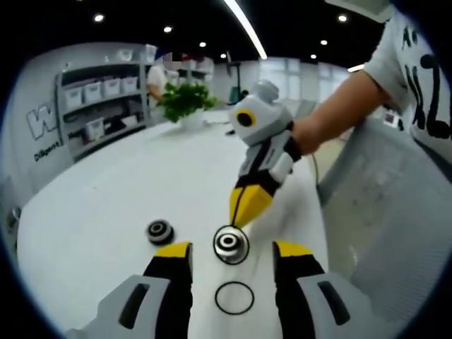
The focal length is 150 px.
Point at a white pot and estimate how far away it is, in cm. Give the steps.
Location: (192, 123)
Endpoints: (182, 128), (203, 117)
Apparent span = sqrt((203 - 182)**2 + (128 - 117)**2) = 24 px
Physical span ~ 13.7 cm
Distance from the camera = focal length * physical span / apparent span = 150 * 13.7 / 24 = 85.6 cm
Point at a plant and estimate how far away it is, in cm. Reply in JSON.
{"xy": [182, 99], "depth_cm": 70.1}
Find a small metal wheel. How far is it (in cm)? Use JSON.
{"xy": [159, 231], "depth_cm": 18.7}
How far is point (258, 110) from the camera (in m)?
0.178
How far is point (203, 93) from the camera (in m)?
0.743
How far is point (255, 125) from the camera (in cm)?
19.2
